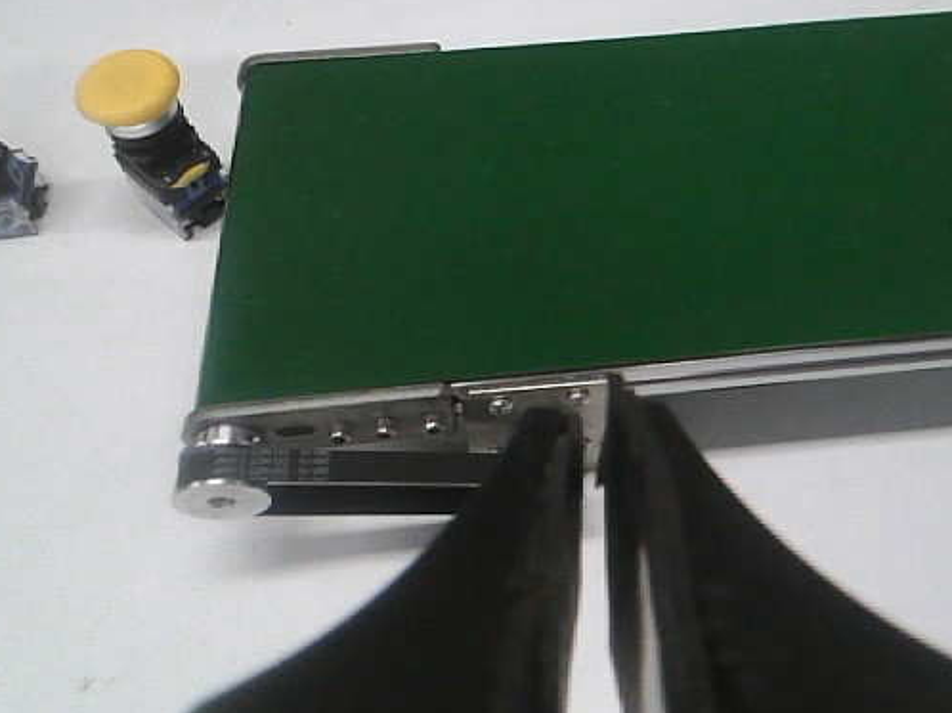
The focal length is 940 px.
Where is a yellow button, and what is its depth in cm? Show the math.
Location: (127, 88)
Endpoints: (77, 87), (178, 87)
Size in the image = 178 − 77 = 101 px
True size ≈ 3.7 cm
Distance from the camera = focal length × true size / size in the image = 940 × 3.7 / 101 = 34.4 cm
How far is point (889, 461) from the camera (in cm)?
35.0
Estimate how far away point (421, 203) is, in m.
0.336
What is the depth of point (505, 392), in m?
0.294
